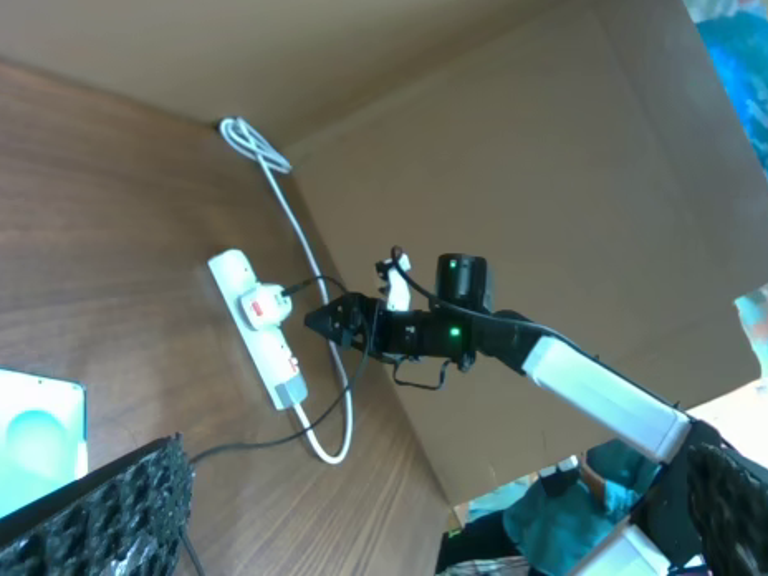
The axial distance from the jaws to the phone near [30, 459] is 7 in.
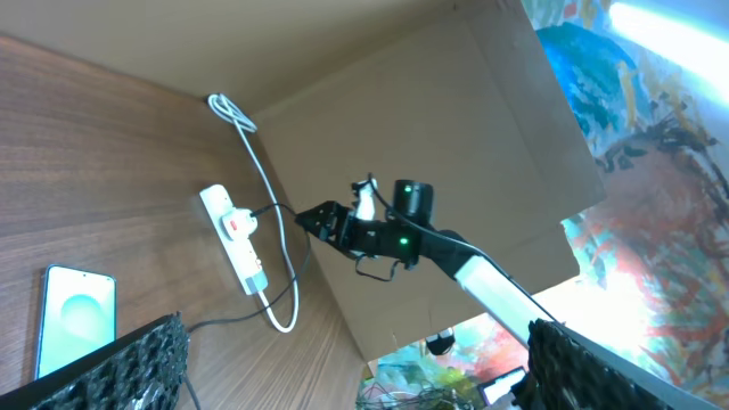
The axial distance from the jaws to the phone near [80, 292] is 8 in.
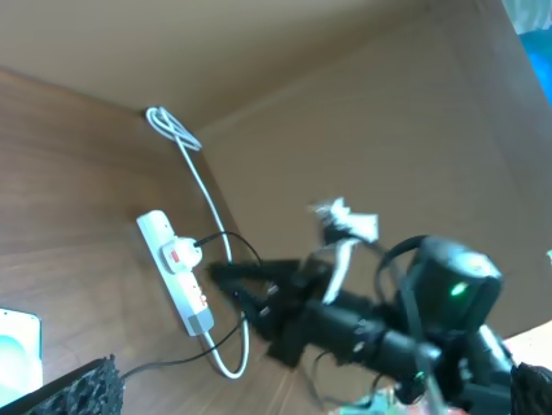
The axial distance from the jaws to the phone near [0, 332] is 8 in.
